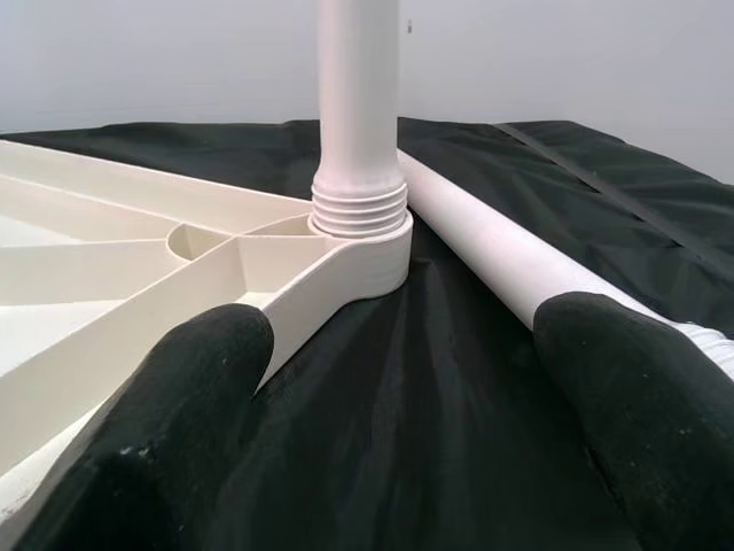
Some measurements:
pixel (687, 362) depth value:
69 millimeters
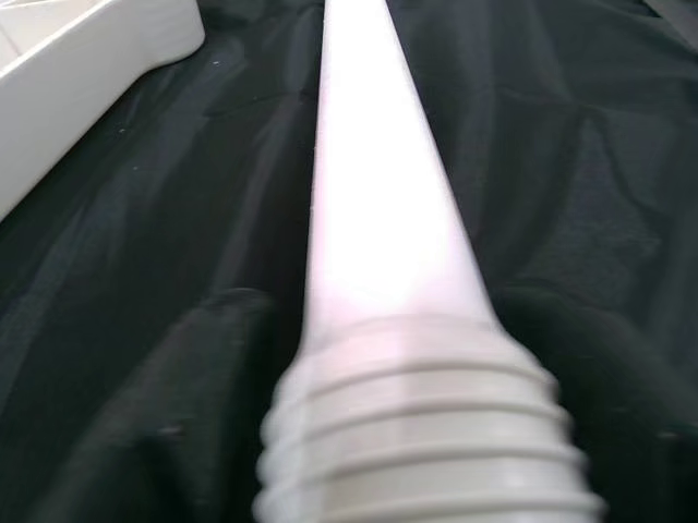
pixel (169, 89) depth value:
234 millimeters
